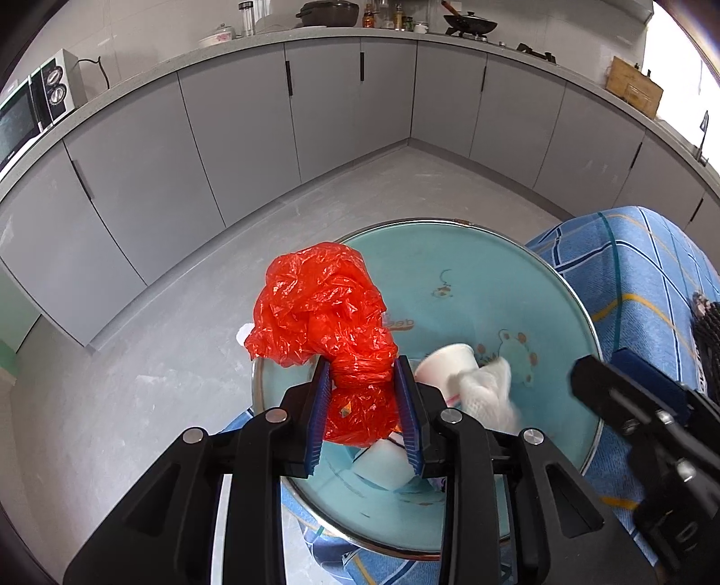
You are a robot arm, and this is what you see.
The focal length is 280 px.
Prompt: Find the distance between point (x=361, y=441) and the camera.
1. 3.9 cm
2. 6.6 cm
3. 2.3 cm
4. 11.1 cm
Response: 4.

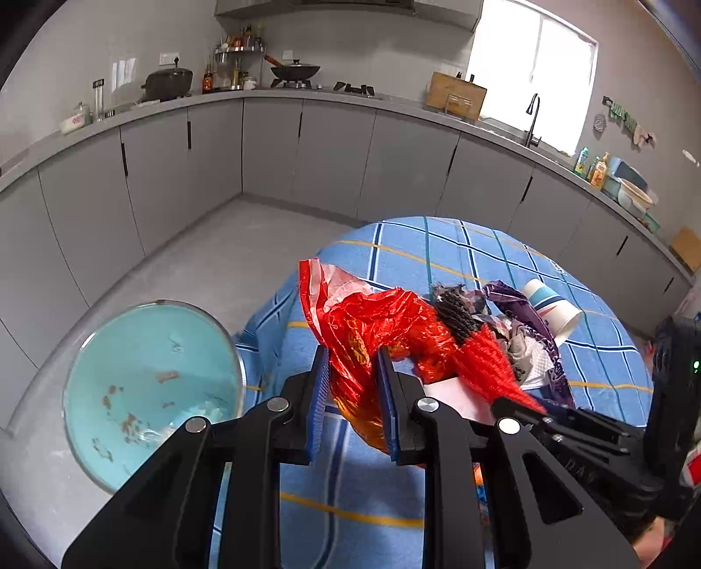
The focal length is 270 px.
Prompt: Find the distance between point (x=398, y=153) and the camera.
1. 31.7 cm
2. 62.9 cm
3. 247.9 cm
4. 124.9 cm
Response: 4.

